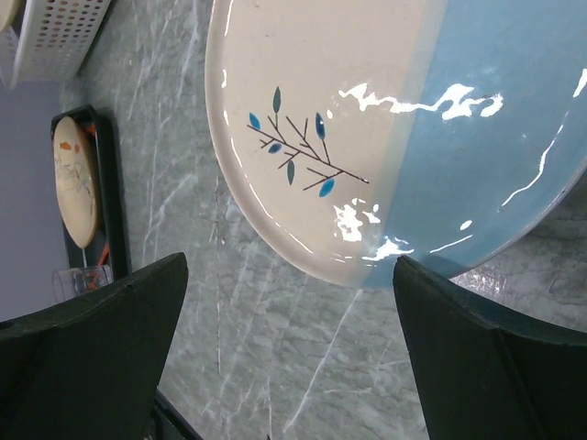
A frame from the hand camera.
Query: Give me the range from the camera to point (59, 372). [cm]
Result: Depth: 7.2 centimetres.
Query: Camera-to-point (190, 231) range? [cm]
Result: 37.5 centimetres.
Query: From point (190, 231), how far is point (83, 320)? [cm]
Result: I get 30.2 centimetres.
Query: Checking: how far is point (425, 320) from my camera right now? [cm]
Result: Its depth is about 10.9 centimetres.
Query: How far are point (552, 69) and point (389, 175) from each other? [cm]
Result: It's about 6.6 centimetres.
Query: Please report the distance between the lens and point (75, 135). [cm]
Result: Around 51.9 centimetres.
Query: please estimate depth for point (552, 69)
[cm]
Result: Approximately 10.9 centimetres.
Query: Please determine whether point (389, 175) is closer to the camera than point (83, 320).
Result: no
